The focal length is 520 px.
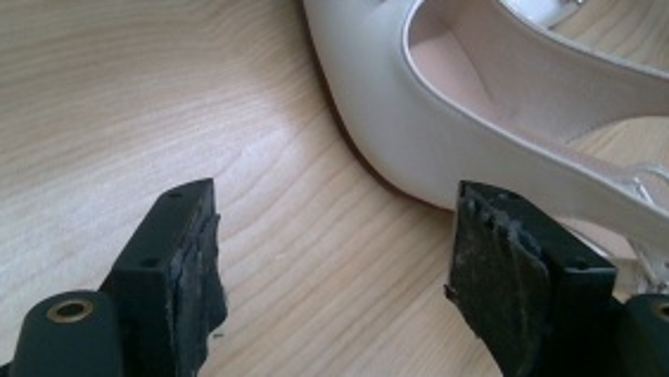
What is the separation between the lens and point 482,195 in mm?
98

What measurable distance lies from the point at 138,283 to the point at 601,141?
270 mm

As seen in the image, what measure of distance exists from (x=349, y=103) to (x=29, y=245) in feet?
0.359

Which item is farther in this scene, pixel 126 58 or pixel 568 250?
pixel 126 58

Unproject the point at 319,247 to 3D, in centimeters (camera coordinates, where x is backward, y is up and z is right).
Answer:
(-17.0, -2.0, -0.6)

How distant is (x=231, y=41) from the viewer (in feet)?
0.600

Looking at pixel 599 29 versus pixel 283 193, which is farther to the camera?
pixel 599 29

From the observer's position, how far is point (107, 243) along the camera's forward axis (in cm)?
13.5

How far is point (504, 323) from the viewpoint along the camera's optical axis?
0.088 m

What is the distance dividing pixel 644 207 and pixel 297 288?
95 millimetres

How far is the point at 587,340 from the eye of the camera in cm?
7.6

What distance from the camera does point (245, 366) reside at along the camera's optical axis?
0.467ft

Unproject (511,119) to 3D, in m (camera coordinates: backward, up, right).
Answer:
(-0.211, 0.027, 0.069)

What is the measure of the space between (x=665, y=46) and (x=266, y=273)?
333 mm

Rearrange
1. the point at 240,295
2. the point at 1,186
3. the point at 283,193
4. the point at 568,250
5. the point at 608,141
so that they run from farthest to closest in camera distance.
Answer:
the point at 608,141 → the point at 283,193 → the point at 240,295 → the point at 1,186 → the point at 568,250

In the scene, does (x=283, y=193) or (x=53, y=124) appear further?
(x=283, y=193)

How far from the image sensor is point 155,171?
0.150 meters

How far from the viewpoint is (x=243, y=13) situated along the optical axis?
0.626ft

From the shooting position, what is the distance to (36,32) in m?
0.147

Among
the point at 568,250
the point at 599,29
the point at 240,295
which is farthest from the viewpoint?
the point at 599,29

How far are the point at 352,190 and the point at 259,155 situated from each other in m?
0.036

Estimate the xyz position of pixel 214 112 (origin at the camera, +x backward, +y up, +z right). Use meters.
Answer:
(-0.168, 0.025, -0.040)

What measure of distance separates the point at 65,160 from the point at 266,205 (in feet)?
0.203
